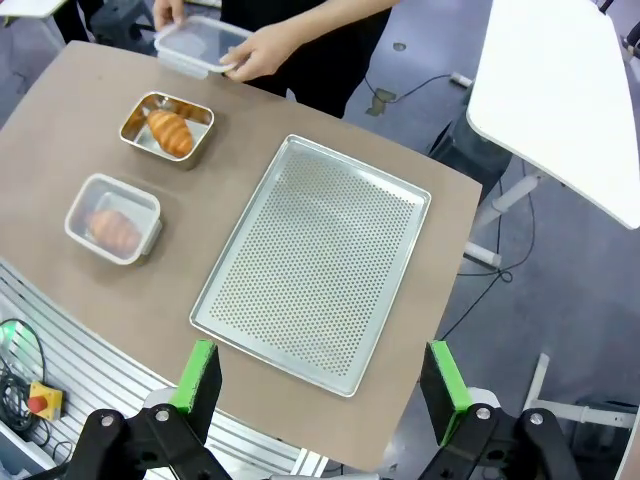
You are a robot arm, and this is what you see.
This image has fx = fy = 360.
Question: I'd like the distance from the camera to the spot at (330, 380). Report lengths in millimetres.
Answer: About 579 mm from the camera.

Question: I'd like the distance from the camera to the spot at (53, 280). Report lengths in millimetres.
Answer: About 592 mm from the camera.

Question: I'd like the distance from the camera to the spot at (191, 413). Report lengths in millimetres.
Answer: About 94 mm from the camera.

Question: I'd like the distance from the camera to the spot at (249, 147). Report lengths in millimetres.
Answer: About 688 mm from the camera.

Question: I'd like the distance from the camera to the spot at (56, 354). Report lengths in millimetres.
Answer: About 678 mm from the camera.

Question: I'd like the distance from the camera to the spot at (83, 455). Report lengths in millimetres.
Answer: About 67 mm from the camera.

